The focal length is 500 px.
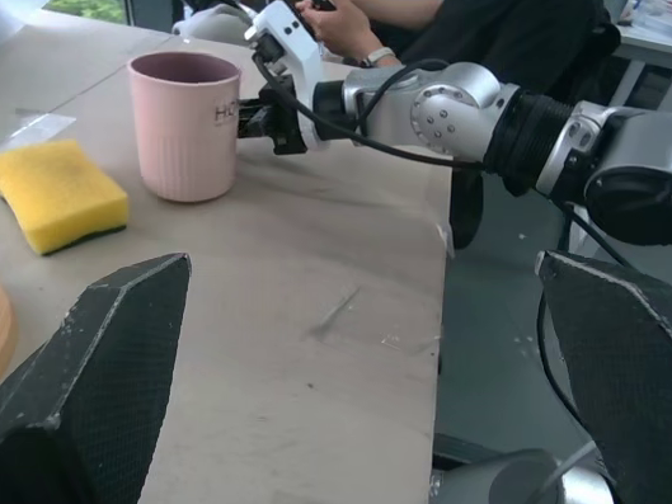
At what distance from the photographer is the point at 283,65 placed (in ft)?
1.22

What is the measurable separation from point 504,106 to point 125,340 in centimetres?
31.8

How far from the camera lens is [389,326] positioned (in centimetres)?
31.1

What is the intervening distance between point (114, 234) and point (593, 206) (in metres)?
0.32

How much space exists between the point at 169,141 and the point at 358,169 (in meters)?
0.17

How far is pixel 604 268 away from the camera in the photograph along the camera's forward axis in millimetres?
88

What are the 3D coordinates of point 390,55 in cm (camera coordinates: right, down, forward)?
(9.1, -33.1, 83.4)

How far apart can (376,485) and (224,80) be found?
0.26m

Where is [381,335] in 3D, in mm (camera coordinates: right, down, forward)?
(27, 51, 305)

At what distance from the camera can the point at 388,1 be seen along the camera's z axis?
3.639 feet

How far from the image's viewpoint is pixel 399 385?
0.918 ft

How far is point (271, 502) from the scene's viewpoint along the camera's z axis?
222mm

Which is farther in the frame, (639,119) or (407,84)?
(407,84)

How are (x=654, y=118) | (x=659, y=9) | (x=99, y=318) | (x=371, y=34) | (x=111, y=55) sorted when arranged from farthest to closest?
(x=659, y=9) > (x=371, y=34) > (x=111, y=55) > (x=654, y=118) > (x=99, y=318)

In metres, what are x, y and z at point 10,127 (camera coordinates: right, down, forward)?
(-0.291, -0.112, 0.433)

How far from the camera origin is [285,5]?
36.5 cm

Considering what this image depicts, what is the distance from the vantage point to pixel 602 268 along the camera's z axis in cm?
8.8

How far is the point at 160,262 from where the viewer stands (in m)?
0.09

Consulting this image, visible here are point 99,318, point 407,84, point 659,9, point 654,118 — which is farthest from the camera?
point 659,9

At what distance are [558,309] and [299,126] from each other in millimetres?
325

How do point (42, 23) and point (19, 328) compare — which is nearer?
point (19, 328)

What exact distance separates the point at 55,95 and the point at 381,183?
0.34 meters

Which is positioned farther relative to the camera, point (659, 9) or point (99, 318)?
point (659, 9)
